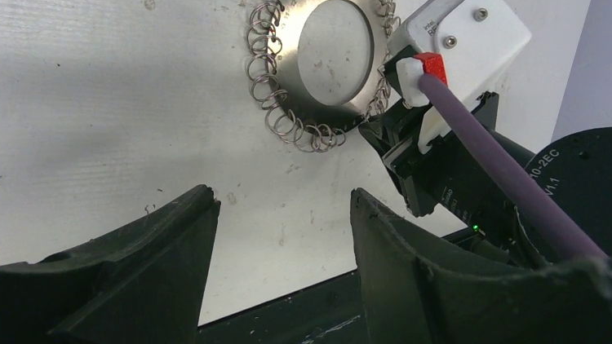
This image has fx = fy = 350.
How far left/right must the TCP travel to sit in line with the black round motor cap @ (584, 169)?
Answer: 11.0 cm right.
